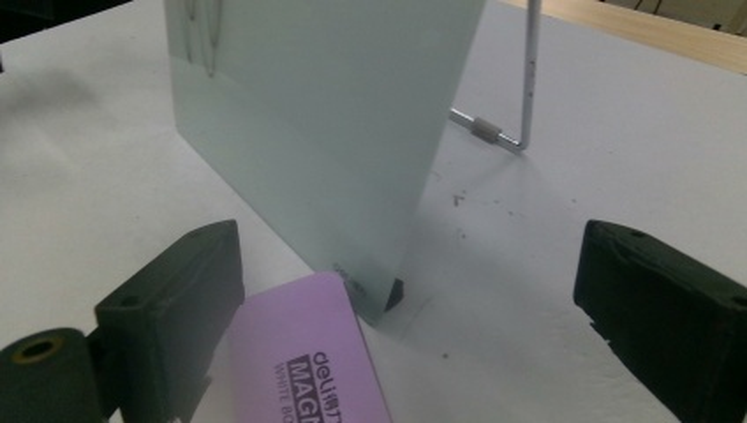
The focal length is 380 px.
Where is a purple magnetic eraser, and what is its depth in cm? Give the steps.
Position in the image: (303, 376)
Endpoints: (231, 359), (366, 346)
Size in the image = sqrt((366 - 231)**2 + (359 - 346)**2) = 136 px
Physical size ~ 5.0 cm
Depth = focal length * physical size / size in the image = 380 * 5.0 / 136 = 14.0 cm
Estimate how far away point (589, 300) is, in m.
0.087
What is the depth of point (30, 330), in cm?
18.6
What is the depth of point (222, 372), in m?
0.165
